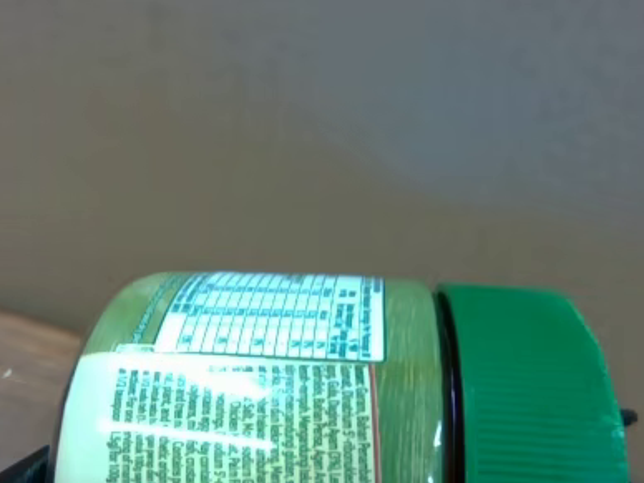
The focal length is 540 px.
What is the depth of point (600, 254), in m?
0.210
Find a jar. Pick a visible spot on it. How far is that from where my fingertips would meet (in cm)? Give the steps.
Where the fingertips would meet: pixel (312, 475), depth ≈ 9.5 cm
Jar: pixel (327, 425), depth ≈ 7.1 cm
Ahead = object depth − fingertip depth = 7.1 − 9.5 = -2.4 cm
Right of the fingertips ≈ 0.2 cm
Down from the fingertips ≈ -1.5 cm
Straight-line distance = √(ahead² + right² + down²) = √((-2.4)² + 0.2² + (-1.5)²) = 2.8 cm
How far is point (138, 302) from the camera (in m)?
0.085
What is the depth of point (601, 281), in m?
0.217
